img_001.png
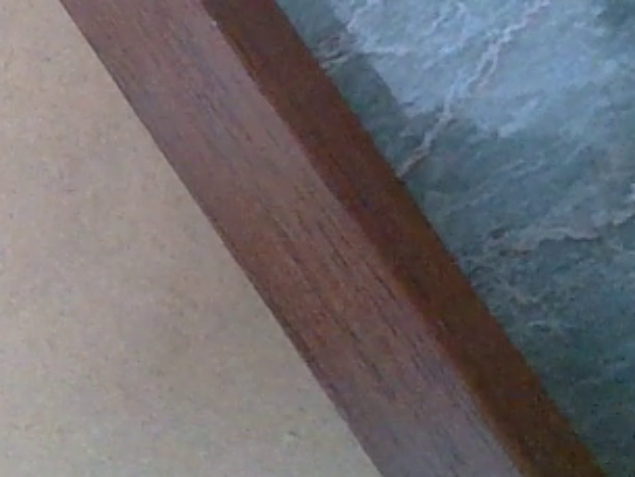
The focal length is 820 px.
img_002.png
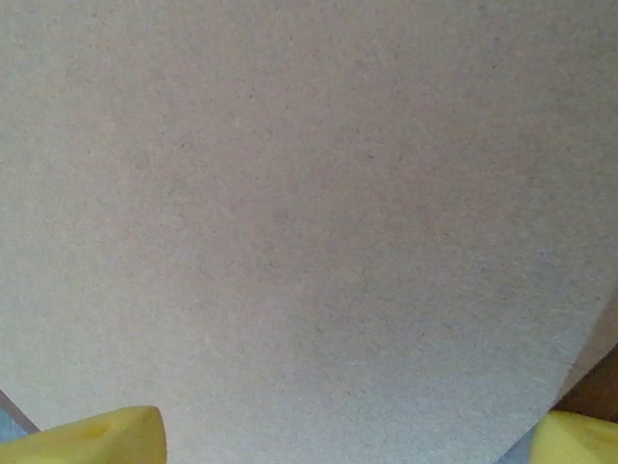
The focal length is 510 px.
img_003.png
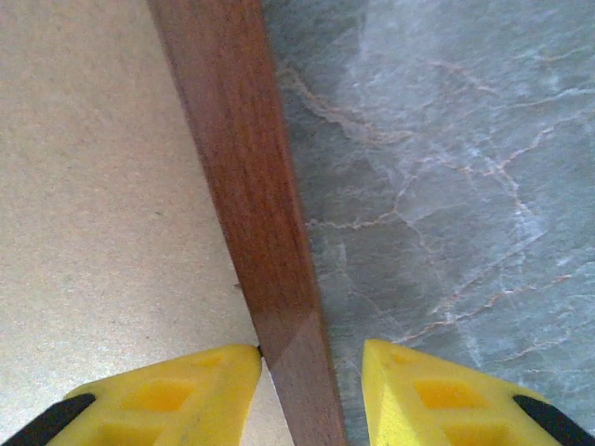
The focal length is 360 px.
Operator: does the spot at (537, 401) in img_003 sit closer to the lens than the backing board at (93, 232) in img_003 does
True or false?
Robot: true
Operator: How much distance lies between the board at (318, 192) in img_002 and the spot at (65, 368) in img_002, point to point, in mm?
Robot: 140 mm
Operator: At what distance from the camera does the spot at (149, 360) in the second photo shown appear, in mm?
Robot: 164 mm
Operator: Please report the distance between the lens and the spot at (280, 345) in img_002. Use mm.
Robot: 130 mm
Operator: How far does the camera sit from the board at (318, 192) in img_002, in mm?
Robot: 107 mm
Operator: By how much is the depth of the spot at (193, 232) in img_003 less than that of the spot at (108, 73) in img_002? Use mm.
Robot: 44 mm
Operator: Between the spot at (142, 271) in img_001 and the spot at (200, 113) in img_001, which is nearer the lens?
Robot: the spot at (200, 113) in img_001
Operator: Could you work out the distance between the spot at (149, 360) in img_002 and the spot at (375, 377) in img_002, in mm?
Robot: 82 mm
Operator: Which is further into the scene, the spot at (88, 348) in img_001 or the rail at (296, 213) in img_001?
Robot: the spot at (88, 348) in img_001
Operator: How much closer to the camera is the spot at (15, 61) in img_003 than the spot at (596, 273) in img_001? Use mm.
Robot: 23 mm
